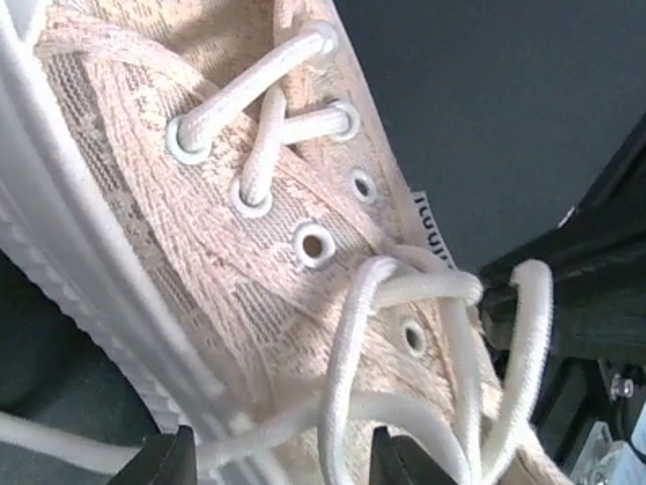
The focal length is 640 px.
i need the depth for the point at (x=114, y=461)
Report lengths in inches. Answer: 5.3 in.
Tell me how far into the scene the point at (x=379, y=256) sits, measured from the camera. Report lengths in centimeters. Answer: 12.7 cm.
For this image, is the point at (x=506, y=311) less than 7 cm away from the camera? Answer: no
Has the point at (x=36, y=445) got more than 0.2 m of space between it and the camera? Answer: no
